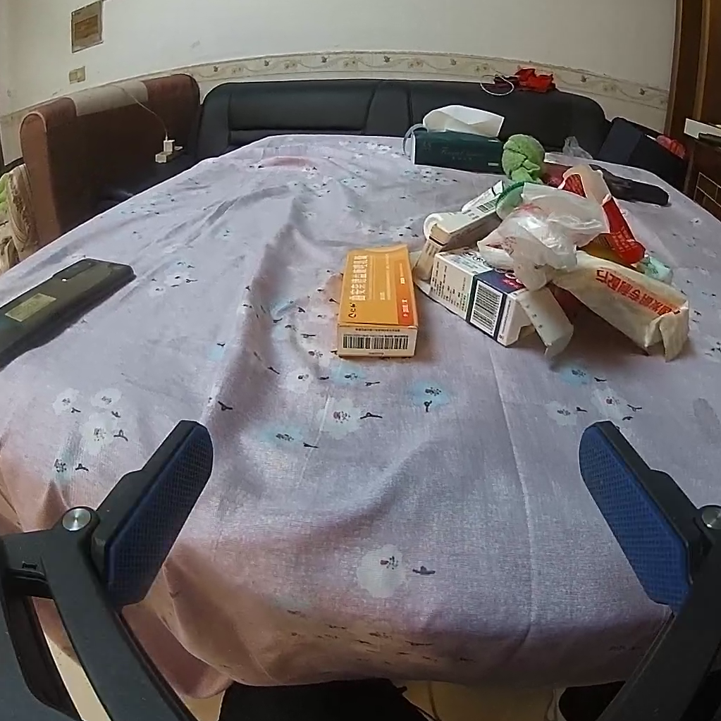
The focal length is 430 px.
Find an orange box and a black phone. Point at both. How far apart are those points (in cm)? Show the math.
Orange box: pixel (378, 302), depth: about 26.6 cm
Black phone: pixel (44, 312), depth: about 24.8 cm
Offset across the image: about 25.6 cm
Depth offset = 26.6 - 24.8 = 1.8 cm
Straight-line distance = sqrt(offset across the image^2 + depth offset^2) = sqrt(25.6^2 + 1.8^2) = 25.7 cm
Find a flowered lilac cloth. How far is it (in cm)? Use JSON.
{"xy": [329, 464], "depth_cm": 18.0}
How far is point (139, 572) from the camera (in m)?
0.06
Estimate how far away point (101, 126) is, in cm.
131.2
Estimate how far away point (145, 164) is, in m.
1.61
